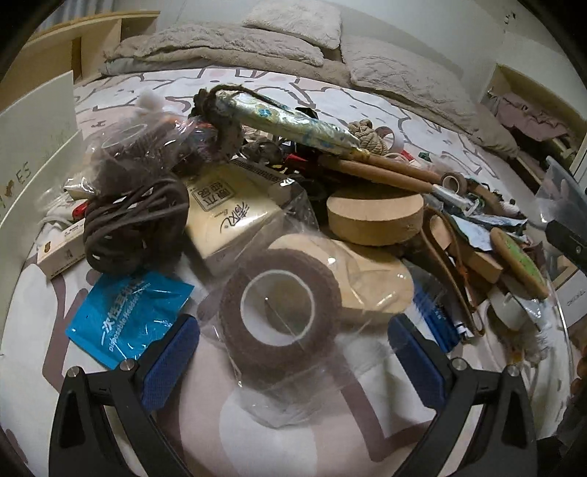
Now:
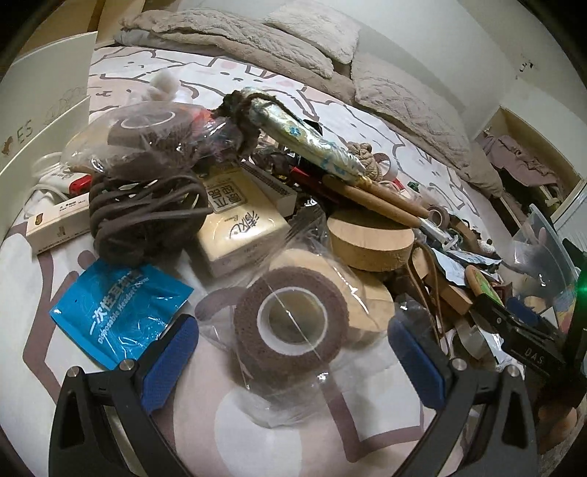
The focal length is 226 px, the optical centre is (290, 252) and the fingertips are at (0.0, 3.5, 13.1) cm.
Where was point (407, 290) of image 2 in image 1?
[428, 263]
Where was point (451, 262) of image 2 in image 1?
[473, 227]
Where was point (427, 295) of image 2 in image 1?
[452, 266]
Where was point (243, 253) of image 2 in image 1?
[237, 246]
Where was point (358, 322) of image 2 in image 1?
[358, 302]
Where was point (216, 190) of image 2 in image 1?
[205, 190]
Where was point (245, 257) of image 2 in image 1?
[239, 249]
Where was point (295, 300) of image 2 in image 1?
[284, 285]
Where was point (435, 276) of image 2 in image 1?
[456, 244]
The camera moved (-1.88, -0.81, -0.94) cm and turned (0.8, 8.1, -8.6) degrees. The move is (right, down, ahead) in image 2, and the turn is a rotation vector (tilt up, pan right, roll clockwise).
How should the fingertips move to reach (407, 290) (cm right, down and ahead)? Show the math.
Same point in image 1: (428, 263)
Lens distortion: too large to triangulate
Depth ≈ 16.5 cm
Right of the camera ≈ 9.5 cm
Down from the camera ≈ 3.1 cm
Offset = (right, down, depth) - fingertips = (9.5, 3.1, 16.5) - (0.0, 3.5, 13.1) = (9.5, -0.4, 3.4) cm
Between the fingers? no
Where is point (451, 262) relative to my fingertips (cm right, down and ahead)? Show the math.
Same point in image 1: (473, 227)
Lens distortion: too large to triangulate
Depth ≈ 20.3 cm
Right of the camera ≈ 17.6 cm
Down from the camera ≈ 1.1 cm
Offset = (right, down, depth) - fingertips = (17.6, 1.1, 20.3) - (0.0, 3.5, 13.1) = (17.6, -2.4, 7.2) cm
Between the fingers? no
